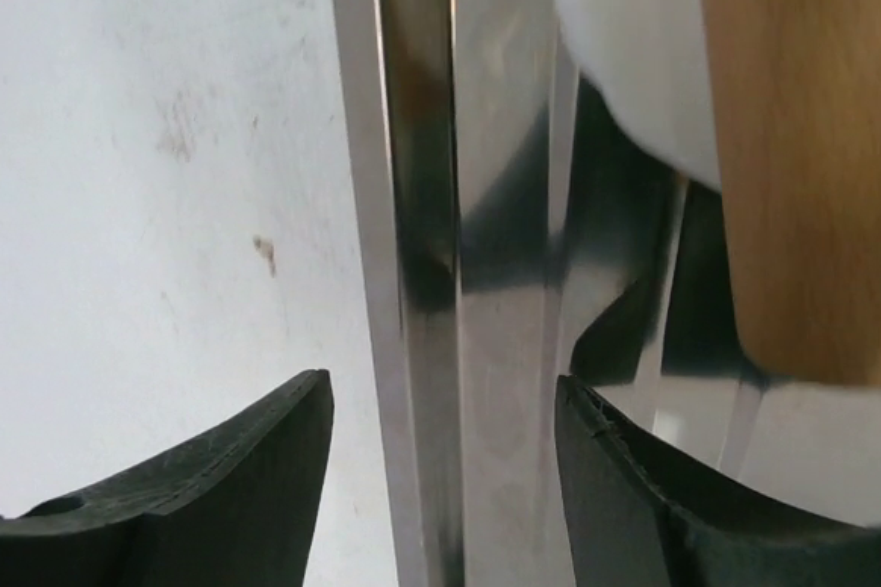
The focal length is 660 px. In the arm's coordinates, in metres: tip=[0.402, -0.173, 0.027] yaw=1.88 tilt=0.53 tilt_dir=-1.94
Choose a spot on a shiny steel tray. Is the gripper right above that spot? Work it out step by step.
Shiny steel tray: at (545, 250)
Going straight down, the gripper lands at: (474, 343)
Offset right in the picture ≈ 0.017 m
Offset up in the picture ≈ 0.029 m
Picture right, in the arm's axes = (cos(yaw), sin(yaw)) = (cos(1.88), sin(1.88)) = (-0.304, 0.953)
Picture up, in the arm's axes = (-sin(yaw), cos(yaw)) = (-0.953, -0.304)
Move = offset right · picture right + offset up · picture up = 0.017 · (-0.304, 0.953) + 0.029 · (-0.953, -0.304) = (-0.033, 0.007) m
Target = tip + move = (0.402, -0.173) + (-0.033, 0.007) = (0.369, -0.166) m
Length of the move = √((-0.033)² + 0.007²) = 0.034 m
Lined up (within 0.02 m)? 0.034 ≥ 0.02, so no
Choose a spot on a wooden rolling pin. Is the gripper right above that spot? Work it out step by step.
Wooden rolling pin: at (852, 23)
Going straight down, the gripper lands at: (474, 343)
Offset right in the picture ≈ 0.060 m
Offset up in the picture ≈ 0.084 m
Picture right, in the arm's axes = (cos(yaw), sin(yaw)) = (cos(1.88), sin(1.88)) = (-0.304, 0.953)
Picture up, in the arm's axes = (-sin(yaw), cos(yaw)) = (-0.953, -0.304)
Move = offset right · picture right + offset up · picture up = 0.060 · (-0.304, 0.953) + 0.084 · (-0.953, -0.304) = (-0.098, 0.032) m
Target = tip + move = (0.402, -0.173) + (-0.098, 0.032) = (0.304, -0.141) m
Length of the move = √((-0.098)² + 0.032²) = 0.103 m
Lined up (within 0.02 m)? 0.103 ≥ 0.02, so no
